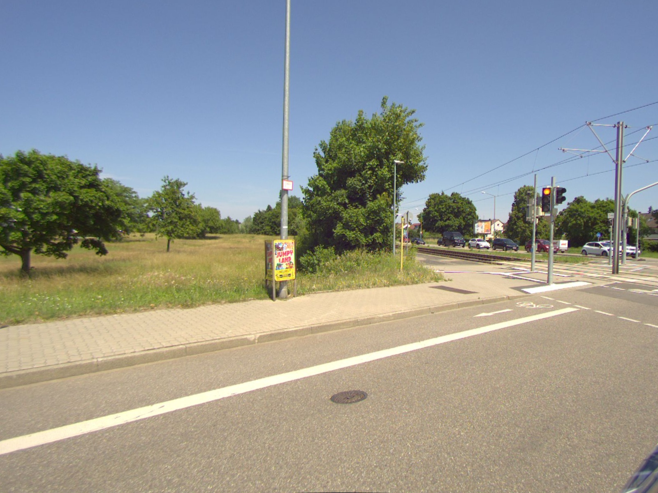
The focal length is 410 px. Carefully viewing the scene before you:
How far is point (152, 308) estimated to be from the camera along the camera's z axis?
7.51 meters

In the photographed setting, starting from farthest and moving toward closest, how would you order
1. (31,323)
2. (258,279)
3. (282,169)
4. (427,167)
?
(427,167) → (258,279) → (282,169) → (31,323)

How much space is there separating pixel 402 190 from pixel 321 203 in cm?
914

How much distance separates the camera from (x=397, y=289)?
10450 millimetres

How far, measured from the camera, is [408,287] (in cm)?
1081

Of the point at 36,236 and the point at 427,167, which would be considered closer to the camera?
the point at 36,236

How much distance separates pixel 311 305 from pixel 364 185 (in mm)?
15553

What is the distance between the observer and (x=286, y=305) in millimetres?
8144

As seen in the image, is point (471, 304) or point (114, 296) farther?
point (471, 304)

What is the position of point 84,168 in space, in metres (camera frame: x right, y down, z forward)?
(-13.15, -4.07, 22.44)

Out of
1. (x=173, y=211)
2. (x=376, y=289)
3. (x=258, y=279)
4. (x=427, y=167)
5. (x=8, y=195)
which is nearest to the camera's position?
(x=258, y=279)

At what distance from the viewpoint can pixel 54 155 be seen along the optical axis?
2289 cm

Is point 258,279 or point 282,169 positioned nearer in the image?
point 282,169

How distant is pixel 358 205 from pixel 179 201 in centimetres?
2700

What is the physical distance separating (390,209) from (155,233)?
29830mm

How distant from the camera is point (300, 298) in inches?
353

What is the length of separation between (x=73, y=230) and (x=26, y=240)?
3.50 m

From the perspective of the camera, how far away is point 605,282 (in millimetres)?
14309

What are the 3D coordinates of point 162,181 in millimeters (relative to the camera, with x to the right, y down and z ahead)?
(-18007, -6794, 44808)

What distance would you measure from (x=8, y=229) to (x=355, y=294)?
63.9 feet

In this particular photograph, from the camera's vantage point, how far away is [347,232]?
21.9m

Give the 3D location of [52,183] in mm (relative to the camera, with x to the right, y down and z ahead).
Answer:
(-13528, -2961, 20510)

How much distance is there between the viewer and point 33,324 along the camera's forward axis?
6296mm
